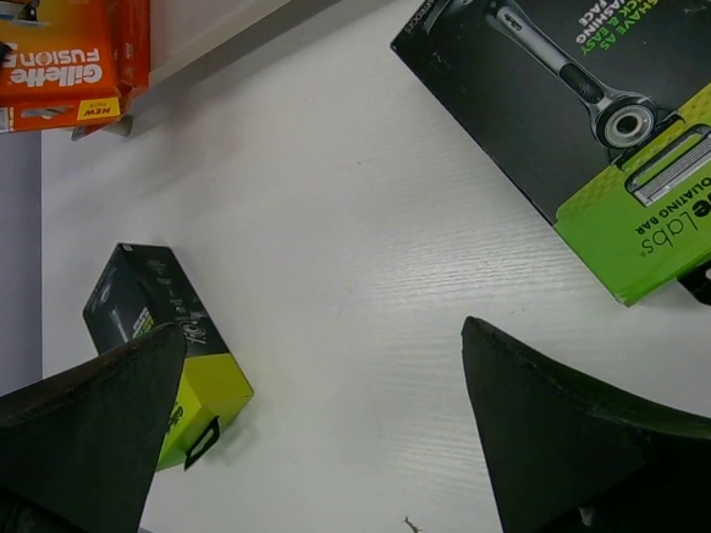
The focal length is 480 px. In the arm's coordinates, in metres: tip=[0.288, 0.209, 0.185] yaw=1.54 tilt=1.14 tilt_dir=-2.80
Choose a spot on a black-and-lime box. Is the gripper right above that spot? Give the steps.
Black-and-lime box: at (587, 81)
Going straight down, the gripper lands at: (508, 332)
Error right in the image: about 0.062 m
Error up in the image: about 0.105 m
Image right, in the arm's axes = (cos(yaw), sin(yaw)) = (cos(1.54), sin(1.54)) = (0.031, 1.000)
Image up, in the arm's axes = (-sin(yaw), cos(yaw)) = (-1.000, 0.031)
Move = error right * image right + error up * image up = 0.062 * (0.031, 1.000) + 0.105 * (-1.000, 0.031) = (-0.103, 0.065) m
Target = tip + move = (0.288, 0.209) + (-0.103, 0.065) = (0.185, 0.274) m
Length of the move = sqrt((-0.103)^2 + 0.065^2) = 0.122 m
Lined up (within 0.02 m)? 0.122 >= 0.02, so no
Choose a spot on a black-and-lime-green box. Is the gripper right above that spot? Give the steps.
Black-and-lime-green box: at (144, 291)
Going straight down, the gripper lands at: (508, 332)
Error right in the image: about -0.285 m
Error up in the image: about 0.039 m
Image right, in the arm's axes = (cos(yaw), sin(yaw)) = (cos(1.54), sin(1.54)) = (0.031, 1.000)
Image up, in the arm's axes = (-sin(yaw), cos(yaw)) = (-1.000, 0.031)
Move = error right * image right + error up * image up = -0.285 * (0.031, 1.000) + 0.039 * (-1.000, 0.031) = (-0.048, -0.284) m
Target = tip + move = (0.288, 0.209) + (-0.048, -0.284) = (0.240, -0.075) m
Length of the move = sqrt((-0.048)^2 + (-0.284)^2) = 0.288 m
Lined up (within 0.02 m)? 0.288 >= 0.02, so no
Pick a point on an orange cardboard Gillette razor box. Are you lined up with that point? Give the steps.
Orange cardboard Gillette razor box: at (76, 29)
Going straight down, the gripper lands at: (508, 332)
Error right in the image: about -0.248 m
Error up in the image: about 0.222 m
Image right, in the arm's axes = (cos(yaw), sin(yaw)) = (cos(1.54), sin(1.54)) = (0.031, 1.000)
Image up, in the arm's axes = (-sin(yaw), cos(yaw)) = (-1.000, 0.031)
Move = error right * image right + error up * image up = -0.248 * (0.031, 1.000) + 0.222 * (-1.000, 0.031) = (-0.230, -0.241) m
Target = tip + move = (0.288, 0.209) + (-0.230, -0.241) = (0.058, -0.032) m
Length of the move = sqrt((-0.230)^2 + (-0.241)^2) = 0.333 m
Lined up (within 0.02 m)? 0.333 >= 0.02, so no
